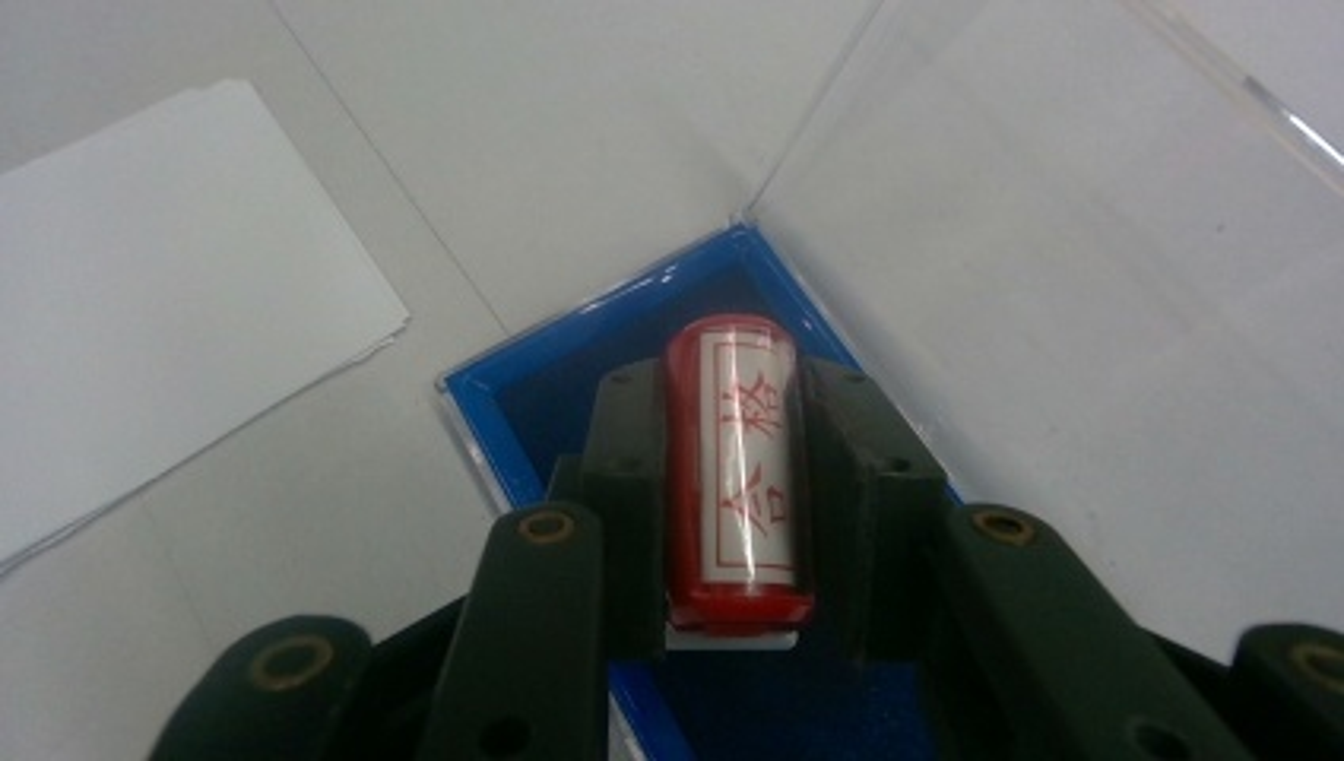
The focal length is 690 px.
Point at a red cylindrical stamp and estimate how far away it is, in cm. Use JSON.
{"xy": [740, 585], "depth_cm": 8.0}
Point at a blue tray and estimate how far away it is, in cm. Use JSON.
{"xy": [790, 705], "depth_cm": 13.3}
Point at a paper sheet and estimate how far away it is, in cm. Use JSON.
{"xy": [198, 293], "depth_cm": 17.7}
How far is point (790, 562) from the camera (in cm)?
8.2
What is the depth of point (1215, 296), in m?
0.184
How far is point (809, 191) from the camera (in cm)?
19.4
